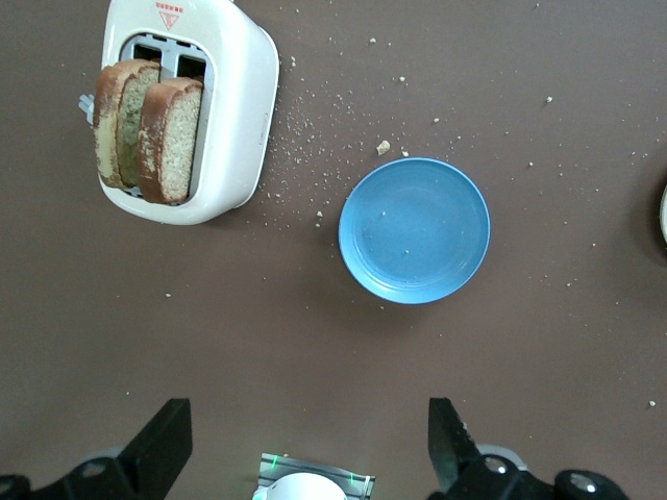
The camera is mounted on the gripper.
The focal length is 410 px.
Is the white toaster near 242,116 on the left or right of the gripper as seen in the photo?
left
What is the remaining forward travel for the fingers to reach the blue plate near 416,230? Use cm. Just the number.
39
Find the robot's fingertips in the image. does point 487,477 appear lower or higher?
lower
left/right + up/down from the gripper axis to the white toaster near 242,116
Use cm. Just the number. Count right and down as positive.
-8, -18
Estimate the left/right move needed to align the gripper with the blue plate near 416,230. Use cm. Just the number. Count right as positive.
12
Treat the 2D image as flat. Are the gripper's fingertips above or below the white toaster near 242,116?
below
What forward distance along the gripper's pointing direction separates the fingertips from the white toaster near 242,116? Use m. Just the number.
0.25
